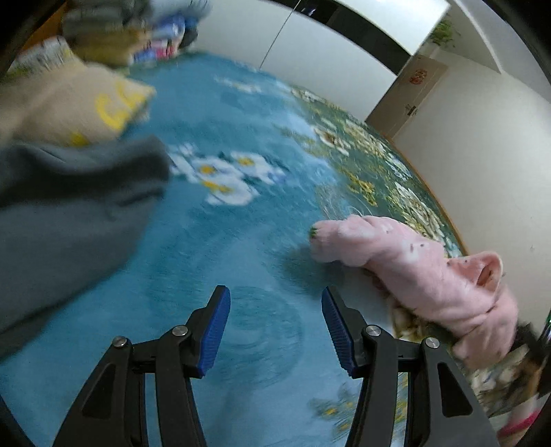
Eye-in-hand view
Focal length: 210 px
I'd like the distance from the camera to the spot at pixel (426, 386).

4.3 cm.

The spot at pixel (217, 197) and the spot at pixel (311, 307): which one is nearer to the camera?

The spot at pixel (311, 307).

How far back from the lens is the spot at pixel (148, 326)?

14.4 cm.

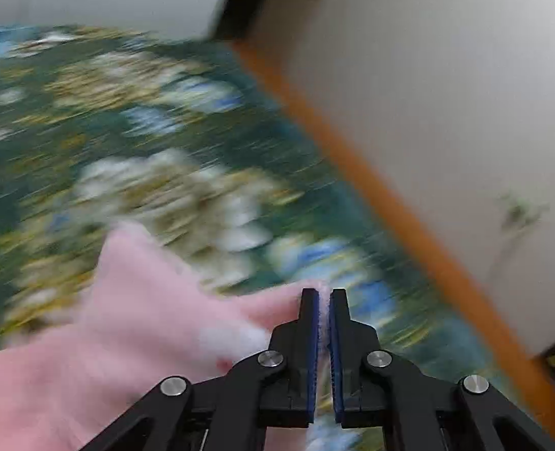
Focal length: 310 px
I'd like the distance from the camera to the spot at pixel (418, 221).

63.0 cm.

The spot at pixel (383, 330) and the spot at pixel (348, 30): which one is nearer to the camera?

The spot at pixel (383, 330).

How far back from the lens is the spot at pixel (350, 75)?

199.9 cm.

